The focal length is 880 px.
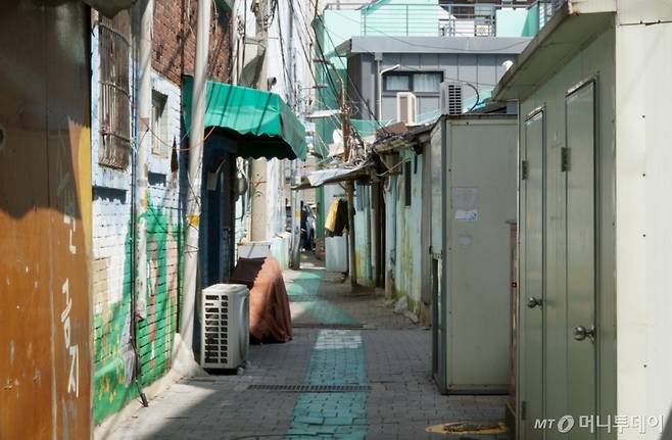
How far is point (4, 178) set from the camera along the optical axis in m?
3.82

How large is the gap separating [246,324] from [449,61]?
20.5m

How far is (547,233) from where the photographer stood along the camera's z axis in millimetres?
5336

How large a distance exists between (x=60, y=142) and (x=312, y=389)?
5386 millimetres

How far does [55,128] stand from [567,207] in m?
2.73

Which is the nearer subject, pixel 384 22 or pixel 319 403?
pixel 319 403

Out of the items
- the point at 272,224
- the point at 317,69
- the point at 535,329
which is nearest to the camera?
the point at 535,329

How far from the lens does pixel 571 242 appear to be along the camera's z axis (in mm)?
4676

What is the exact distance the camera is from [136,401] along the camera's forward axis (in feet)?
26.4

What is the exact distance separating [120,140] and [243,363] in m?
4.02

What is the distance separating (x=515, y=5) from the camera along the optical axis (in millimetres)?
31953

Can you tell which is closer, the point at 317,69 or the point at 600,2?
the point at 600,2

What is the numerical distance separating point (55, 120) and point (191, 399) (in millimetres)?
4668

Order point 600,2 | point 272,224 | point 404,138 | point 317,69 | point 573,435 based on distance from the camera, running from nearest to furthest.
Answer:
point 600,2 → point 573,435 → point 404,138 → point 272,224 → point 317,69

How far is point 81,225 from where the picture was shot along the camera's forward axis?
501 cm

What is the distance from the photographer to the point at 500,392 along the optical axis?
29.0ft

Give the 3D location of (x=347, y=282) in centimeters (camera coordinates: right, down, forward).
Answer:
(33, 173, 2459)

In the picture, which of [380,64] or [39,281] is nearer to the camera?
[39,281]

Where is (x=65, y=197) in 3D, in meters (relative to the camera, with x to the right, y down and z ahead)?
(-1.44, -0.12, 4.72)

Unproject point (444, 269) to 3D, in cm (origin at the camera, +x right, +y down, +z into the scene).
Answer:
(110, 49, 892)

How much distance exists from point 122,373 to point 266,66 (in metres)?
11.0

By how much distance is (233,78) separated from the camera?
13.6m

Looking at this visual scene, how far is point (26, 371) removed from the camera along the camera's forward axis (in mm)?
3998
